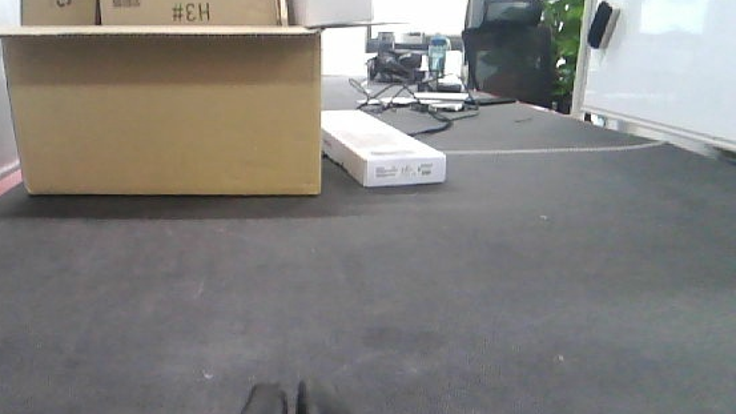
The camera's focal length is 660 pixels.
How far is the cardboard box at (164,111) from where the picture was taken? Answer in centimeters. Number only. 94.8
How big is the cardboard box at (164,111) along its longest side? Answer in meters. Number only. 0.442
